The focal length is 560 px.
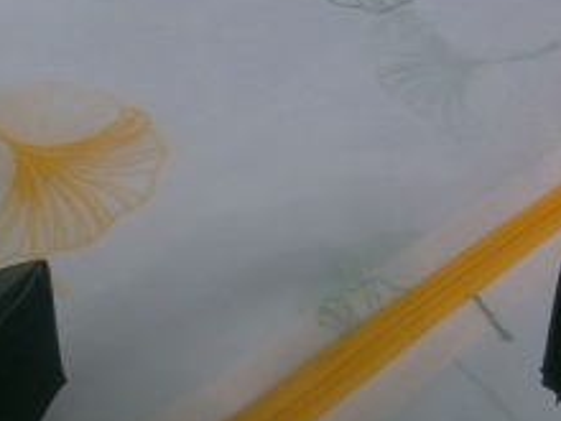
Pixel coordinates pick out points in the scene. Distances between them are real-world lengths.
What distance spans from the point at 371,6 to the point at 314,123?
0.051 meters

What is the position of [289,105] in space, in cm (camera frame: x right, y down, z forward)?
(0.2, -3.0, 16.2)

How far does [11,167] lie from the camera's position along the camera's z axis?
13.5 centimetres

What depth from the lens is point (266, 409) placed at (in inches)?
5.01

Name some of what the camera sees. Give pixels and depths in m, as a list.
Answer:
- orange zipper (419, 312): 0.146 m

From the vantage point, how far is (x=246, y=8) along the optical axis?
0.566 ft

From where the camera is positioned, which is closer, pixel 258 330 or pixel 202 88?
pixel 258 330

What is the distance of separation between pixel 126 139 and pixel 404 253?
0.264 feet

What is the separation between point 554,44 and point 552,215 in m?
0.066

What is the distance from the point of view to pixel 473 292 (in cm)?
15.3

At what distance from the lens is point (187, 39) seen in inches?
6.41

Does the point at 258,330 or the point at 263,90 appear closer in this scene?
the point at 258,330

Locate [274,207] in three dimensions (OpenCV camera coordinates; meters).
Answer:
(-0.002, -0.001, 0.148)

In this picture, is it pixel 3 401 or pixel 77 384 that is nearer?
pixel 3 401

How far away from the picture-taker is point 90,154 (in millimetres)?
142

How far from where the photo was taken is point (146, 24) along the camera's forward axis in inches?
6.36

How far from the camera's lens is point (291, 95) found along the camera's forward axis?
6.43 inches

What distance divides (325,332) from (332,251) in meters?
0.022
